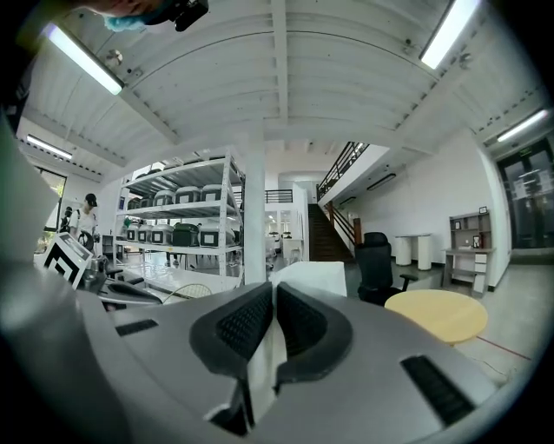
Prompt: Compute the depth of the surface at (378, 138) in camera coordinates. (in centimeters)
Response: Roughly 160.8 cm.

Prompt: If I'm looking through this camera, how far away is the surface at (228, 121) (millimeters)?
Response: Roughly 1650 mm.

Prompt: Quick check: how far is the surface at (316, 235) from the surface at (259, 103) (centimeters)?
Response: Roughly 421.7 cm.

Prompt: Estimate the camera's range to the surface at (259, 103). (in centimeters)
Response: Roughly 140.4 cm.

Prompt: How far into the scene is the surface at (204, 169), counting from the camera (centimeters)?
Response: Roughly 127.1 cm.

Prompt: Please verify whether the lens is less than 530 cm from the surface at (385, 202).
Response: Yep.

